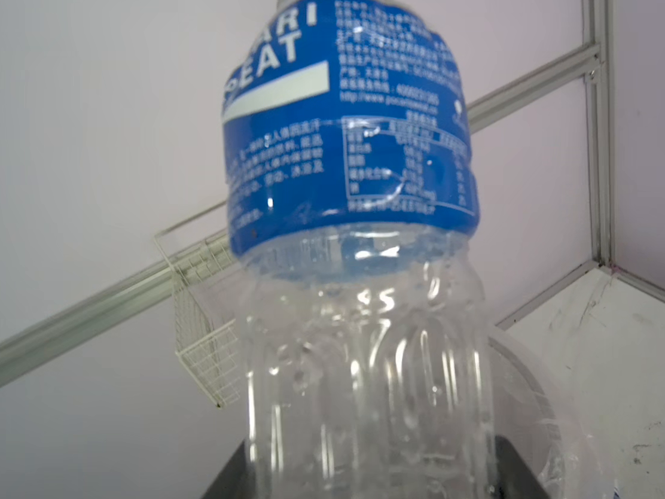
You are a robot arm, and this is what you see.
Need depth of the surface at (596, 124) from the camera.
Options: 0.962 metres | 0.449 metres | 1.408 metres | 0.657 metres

0.657 metres

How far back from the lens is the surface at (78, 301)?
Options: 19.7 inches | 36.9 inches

19.7 inches

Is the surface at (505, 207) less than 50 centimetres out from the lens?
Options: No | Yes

No

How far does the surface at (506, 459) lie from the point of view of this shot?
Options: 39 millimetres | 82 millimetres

82 millimetres

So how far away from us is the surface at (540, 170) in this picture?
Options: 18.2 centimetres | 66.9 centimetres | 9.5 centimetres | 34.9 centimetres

66.9 centimetres

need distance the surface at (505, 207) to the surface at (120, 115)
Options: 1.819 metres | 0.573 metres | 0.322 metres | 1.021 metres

0.573 metres

